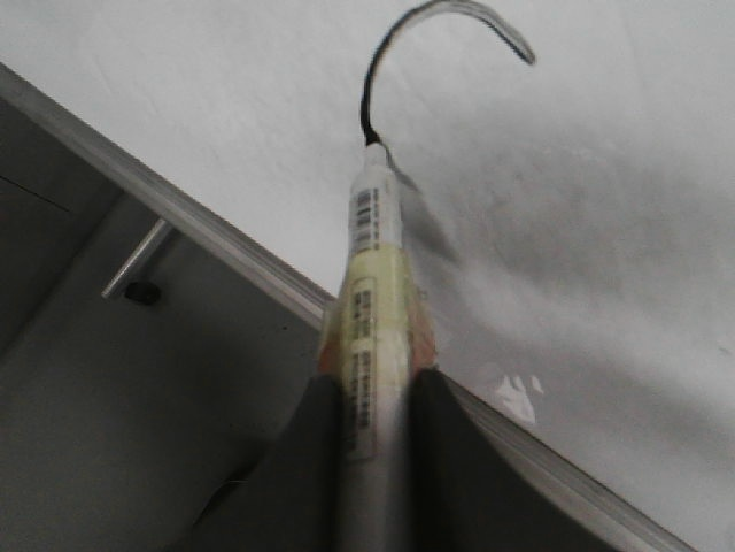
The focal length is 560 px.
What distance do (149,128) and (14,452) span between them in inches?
49.74

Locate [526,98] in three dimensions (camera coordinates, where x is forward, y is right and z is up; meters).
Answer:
(0.137, 0.038, 0.040)

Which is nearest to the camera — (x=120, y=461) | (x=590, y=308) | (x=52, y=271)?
(x=590, y=308)

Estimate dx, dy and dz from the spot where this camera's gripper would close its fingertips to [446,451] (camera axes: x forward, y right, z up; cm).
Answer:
(-3.2, 1.0, 0.4)

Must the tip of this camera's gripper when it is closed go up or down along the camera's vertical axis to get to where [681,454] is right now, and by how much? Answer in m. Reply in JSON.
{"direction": "down", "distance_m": 0.022}

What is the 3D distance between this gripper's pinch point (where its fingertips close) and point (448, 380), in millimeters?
88

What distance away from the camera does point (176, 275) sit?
4.011ft

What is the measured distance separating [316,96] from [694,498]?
16.3cm

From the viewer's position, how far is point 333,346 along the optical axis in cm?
12.3

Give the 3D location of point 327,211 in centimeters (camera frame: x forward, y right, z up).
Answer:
(19.4, -1.5, 1.8)

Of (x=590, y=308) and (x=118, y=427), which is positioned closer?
(x=590, y=308)

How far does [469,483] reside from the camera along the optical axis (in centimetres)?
7.7

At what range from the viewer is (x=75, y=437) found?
46.40 inches

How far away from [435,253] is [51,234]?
1292 mm

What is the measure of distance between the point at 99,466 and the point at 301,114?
3.928 feet

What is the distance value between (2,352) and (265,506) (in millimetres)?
1442

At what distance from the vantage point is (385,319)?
11.9 cm

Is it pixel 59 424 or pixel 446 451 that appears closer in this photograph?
pixel 446 451

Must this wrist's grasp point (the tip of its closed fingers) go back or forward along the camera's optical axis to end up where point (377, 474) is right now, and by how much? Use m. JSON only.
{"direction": "back", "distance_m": 0.024}

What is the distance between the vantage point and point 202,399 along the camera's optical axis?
1.14 metres

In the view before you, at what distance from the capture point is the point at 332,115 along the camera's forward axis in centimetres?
17.4

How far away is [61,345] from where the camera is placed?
1.24 meters

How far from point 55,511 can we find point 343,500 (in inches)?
51.87

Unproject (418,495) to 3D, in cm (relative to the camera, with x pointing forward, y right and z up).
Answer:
(8.7, 0.7, -3.6)

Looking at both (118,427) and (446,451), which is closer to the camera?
(446,451)

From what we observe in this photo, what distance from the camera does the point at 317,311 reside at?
221mm

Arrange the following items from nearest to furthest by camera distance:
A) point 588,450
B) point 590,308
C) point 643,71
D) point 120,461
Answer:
point 643,71 < point 590,308 < point 588,450 < point 120,461
